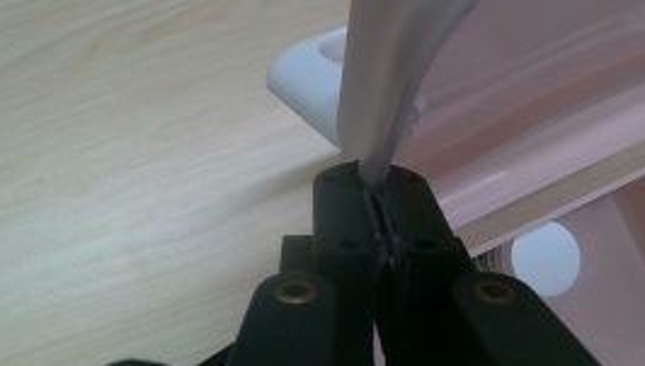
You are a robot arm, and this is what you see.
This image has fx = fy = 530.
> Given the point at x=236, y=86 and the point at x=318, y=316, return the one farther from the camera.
the point at x=236, y=86
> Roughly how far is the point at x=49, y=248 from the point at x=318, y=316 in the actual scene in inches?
10.9 inches
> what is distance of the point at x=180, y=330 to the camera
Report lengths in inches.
11.9 inches
